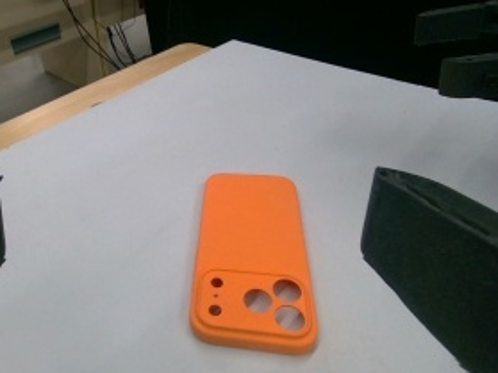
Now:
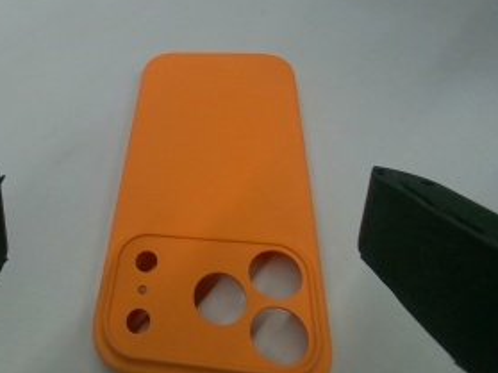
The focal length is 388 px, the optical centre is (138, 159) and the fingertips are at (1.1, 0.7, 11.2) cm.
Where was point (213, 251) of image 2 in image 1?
[252, 278]
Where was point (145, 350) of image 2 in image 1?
[220, 323]
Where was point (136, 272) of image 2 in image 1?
[212, 287]
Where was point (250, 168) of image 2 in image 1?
[271, 237]
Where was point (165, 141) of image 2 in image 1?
[222, 221]
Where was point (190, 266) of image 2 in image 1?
[240, 285]
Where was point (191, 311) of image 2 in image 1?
[242, 306]
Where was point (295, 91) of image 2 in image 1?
[296, 196]
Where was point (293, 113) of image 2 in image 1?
[295, 208]
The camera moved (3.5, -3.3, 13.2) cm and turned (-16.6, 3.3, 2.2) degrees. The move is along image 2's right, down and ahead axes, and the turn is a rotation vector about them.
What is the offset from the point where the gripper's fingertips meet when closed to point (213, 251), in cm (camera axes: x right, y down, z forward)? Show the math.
Match in image 1: (252, 278)
Lens distortion: small
With the camera's turn undone = (252, 278) rotated by (16.6, -3.3, -2.2) degrees = (226, 157)
Disparity in y = 157 − 251 = -94 px
Pixels from centre = 157 − 159 = -2 px
Depth = (focal length × move down − pixels from centre × move ahead) ÷ disparity = (388 × (-3.3) − (-2) × 13.2) ÷ (-94) = (-1280.4 − (-26.4)) ÷ (-94) = -1254 ÷ (-94) = 13.3 cm
Right of the camera = (x − centre x) × depth ÷ focal length = (213 − 138) × 13.3 ÷ 388 = 2.6 cm
Down from the camera = (y − centre y) × depth ÷ focal length = (251 − 159) × 13.3 ÷ 388 = 3.2 cm
From the fingertips = (right, down, depth) − fingertips = (2.6, 3.2, 13.3) − (1.1, 0.7, 11.2) = (1.5, 2.5, 2.1) cm
Between the fingers? no
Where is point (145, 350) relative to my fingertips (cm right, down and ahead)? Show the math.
Match in image 1: (220, 323)
Lens distortion: small
With the camera's turn undone = (220, 323) rotated by (16.6, -3.3, -2.2) degrees = (195, 198)
Disparity in y = 198 − 350 = -152 px
Pixels from centre = 198 − 159 = 39 px
Depth = (focal length × move down − pixels from centre × move ahead) ÷ disparity = (388 × (-3.3) − 39 × 13.2) ÷ (-152) = (-1280.4 − 514.8) ÷ (-152) = -1795.2 ÷ (-152) = 11.8 cm
Right of the camera = (x − centre x) × depth ÷ focal length = (145 − 138) × 11.8 ÷ 388 = 0.2 cm
Down from the camera = (y − centre y) × depth ÷ focal length = (350 − 159) × 11.8 ÷ 388 = 5.8 cm
From the fingertips = (right, down, depth) − fingertips = (0.2, 5.8, 11.8) − (1.1, 0.7, 11.2) = (-0.9, 5.1, 0.6) cm
Between the fingers? no
